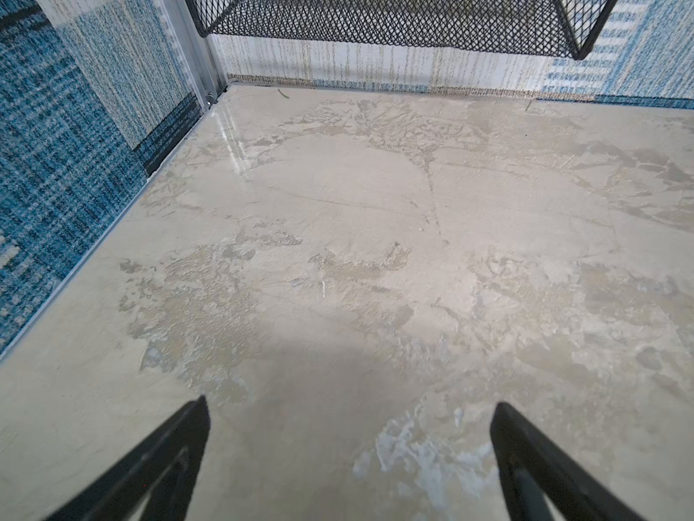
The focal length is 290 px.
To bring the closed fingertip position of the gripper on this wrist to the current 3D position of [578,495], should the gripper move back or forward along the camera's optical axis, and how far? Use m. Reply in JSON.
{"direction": "back", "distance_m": 0.035}

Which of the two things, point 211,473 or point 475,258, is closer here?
point 211,473

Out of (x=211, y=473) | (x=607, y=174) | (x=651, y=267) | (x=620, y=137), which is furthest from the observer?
(x=620, y=137)

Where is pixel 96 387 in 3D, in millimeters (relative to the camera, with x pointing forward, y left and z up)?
(170, 144, -68)

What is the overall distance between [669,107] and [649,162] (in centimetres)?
12.6

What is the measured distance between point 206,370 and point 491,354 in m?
0.167

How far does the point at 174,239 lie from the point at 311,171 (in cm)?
12.7

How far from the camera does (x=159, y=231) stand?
0.779 ft

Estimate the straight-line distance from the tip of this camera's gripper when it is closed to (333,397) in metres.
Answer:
0.070

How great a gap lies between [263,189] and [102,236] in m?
0.133

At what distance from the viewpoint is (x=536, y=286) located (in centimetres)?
19.5

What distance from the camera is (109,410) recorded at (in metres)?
0.163

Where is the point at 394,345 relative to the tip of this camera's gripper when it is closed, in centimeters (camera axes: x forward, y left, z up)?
(8.0, -2.8, 0.0)

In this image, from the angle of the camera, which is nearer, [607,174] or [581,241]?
[581,241]

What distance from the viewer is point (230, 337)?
0.603 ft

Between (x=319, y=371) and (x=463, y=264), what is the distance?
120 mm

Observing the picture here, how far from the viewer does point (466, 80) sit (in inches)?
14.20

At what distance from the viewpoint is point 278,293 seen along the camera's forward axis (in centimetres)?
20.0

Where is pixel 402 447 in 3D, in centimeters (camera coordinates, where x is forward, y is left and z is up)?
(14.8, -2.8, -8.8)

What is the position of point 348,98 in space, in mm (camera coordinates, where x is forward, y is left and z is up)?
(348, -2, 183)

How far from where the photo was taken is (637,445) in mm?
144

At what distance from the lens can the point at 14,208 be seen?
22.3 cm

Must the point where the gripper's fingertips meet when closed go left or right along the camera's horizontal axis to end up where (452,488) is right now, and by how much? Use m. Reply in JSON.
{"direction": "right", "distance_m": 0.048}

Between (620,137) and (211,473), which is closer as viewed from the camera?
(211,473)

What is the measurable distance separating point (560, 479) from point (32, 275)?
0.354 m

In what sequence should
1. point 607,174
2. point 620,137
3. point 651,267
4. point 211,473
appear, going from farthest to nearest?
point 620,137 → point 607,174 → point 651,267 → point 211,473

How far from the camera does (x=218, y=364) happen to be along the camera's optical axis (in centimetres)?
17.5
